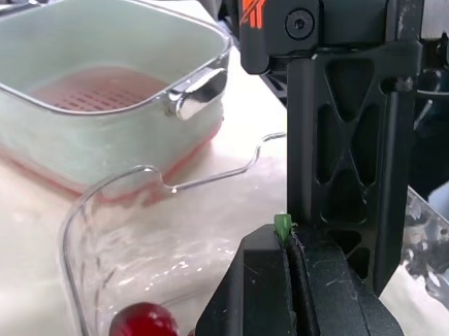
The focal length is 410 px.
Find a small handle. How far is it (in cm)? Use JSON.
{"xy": [191, 95], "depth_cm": 23.5}
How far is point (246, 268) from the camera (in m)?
0.072
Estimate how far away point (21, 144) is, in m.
0.238
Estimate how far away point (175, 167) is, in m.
0.281
